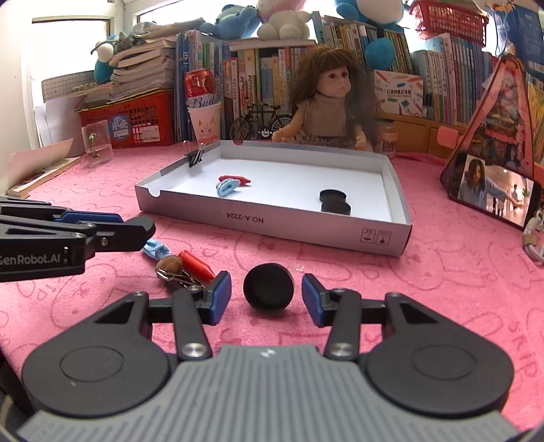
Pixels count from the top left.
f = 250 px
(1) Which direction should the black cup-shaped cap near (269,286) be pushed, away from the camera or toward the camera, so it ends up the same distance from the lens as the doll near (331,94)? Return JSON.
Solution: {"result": "away from the camera"}
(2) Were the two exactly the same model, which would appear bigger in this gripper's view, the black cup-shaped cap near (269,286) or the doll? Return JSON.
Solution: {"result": "the black cup-shaped cap"}
